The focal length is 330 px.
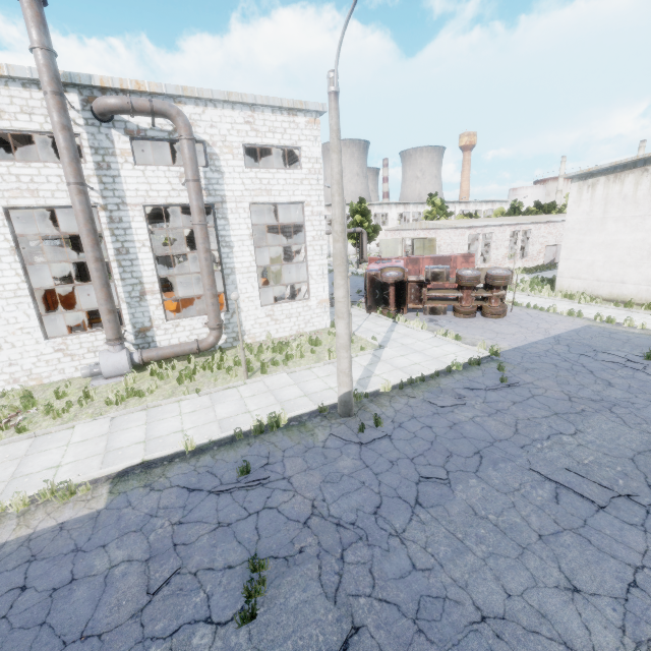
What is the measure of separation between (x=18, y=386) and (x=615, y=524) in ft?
63.1

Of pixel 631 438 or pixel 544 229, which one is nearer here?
pixel 631 438

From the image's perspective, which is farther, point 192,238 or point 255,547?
point 192,238

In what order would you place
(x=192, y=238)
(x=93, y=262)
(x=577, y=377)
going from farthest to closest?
(x=192, y=238), (x=93, y=262), (x=577, y=377)

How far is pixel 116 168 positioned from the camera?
42.6 feet

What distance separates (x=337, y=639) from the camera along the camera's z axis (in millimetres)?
4488

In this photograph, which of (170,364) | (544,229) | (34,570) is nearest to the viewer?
(34,570)

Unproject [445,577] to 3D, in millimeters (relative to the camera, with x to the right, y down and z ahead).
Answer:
(1946, 4100, 5301)

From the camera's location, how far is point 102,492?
295 inches

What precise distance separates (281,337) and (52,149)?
19.4 meters

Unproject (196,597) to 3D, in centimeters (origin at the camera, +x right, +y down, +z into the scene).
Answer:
(-206, 435, 520)

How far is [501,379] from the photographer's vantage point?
1143cm

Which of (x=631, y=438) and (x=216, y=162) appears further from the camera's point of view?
(x=216, y=162)

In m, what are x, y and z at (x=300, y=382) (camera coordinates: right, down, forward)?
(-0.94, 2.18, 12.32)

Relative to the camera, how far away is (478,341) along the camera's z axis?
51.0 feet

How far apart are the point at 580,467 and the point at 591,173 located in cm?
2176

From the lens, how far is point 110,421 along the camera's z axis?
10336mm

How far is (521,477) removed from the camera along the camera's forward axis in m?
7.25

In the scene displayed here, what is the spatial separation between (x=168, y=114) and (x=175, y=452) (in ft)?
39.8

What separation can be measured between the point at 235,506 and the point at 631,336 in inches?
724

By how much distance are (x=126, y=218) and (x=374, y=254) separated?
53.1m

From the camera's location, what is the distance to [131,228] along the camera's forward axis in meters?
13.7

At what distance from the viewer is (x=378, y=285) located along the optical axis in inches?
803
